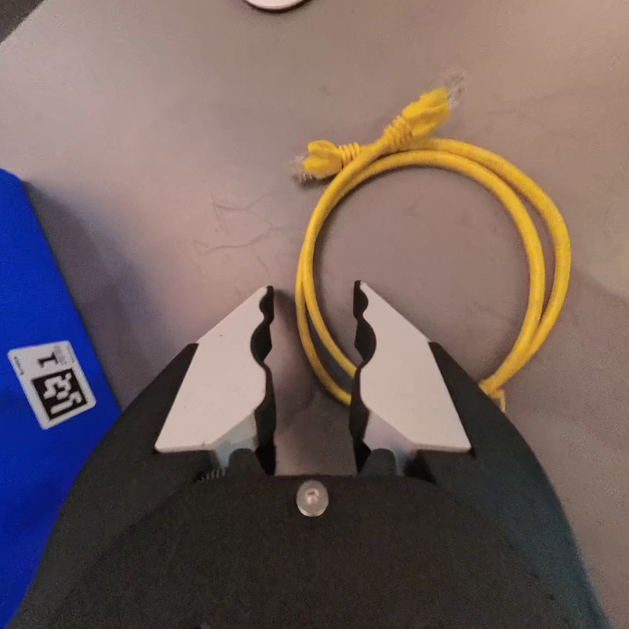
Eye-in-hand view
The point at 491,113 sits 14.1cm from the camera.
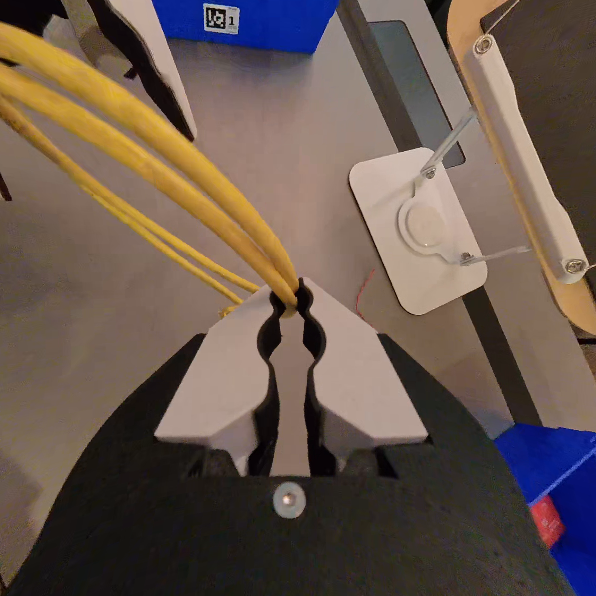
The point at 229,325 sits 9.7cm from the camera.
